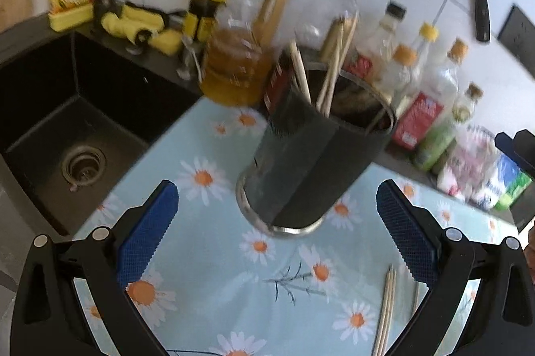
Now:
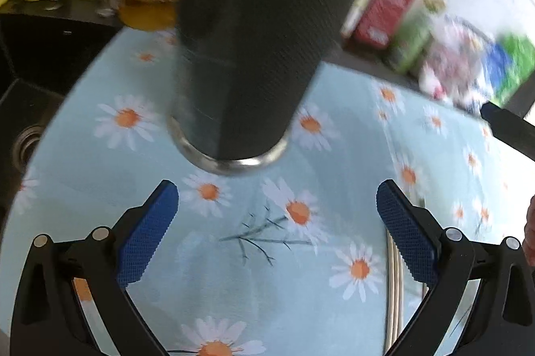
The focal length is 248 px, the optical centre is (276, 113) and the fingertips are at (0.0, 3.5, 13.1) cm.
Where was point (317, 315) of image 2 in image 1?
[319, 346]
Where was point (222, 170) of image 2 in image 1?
[271, 232]
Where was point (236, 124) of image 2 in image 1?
[295, 206]
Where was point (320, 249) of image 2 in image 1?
[331, 300]
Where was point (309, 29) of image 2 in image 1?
[362, 155]
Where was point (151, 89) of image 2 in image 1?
[223, 158]
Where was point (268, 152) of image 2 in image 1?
[309, 226]
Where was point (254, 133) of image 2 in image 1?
[304, 213]
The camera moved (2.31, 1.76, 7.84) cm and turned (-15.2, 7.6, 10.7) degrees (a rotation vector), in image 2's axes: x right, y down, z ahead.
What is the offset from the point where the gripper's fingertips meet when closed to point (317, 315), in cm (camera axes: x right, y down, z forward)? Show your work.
Same point in image 1: (319, 346)
Lens distortion: too large to triangulate
Depth by eye ≈ 13.7 cm
Right of the camera ≈ 3.1 cm
Down from the camera ≈ 15.1 cm
From the fingertips = (right, down, depth) - fingertips = (3.1, 15.1, 13.7) - (0.0, 3.5, 13.1) = (3.1, 11.6, 0.6) cm
Would the fingertips close on that exact spot? no
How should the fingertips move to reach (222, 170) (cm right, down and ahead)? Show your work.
Same point in image 1: (271, 232)
Lens distortion: too large to triangulate
Depth by eye ≈ 19.5 cm
Right of the camera ≈ -4.4 cm
Down from the camera ≈ 4.7 cm
From the fingertips = (right, down, depth) - fingertips = (-4.4, 4.7, 19.5) - (0.0, 3.5, 13.1) = (-4.4, 1.2, 6.4) cm
Would the fingertips close on that exact spot? no
